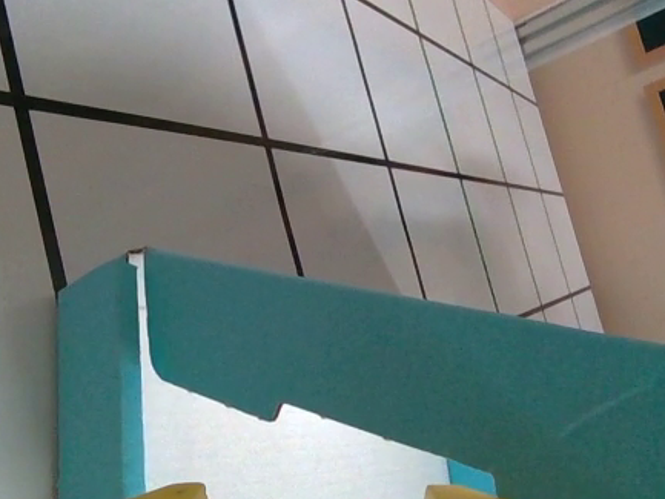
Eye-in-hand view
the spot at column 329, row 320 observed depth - 0.10 meters
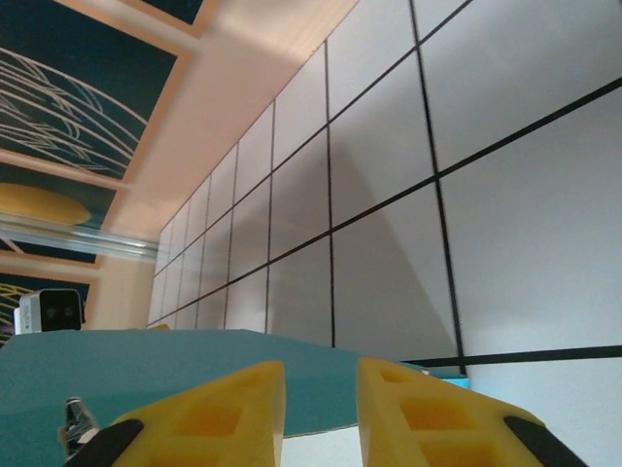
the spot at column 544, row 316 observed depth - 0.16 meters
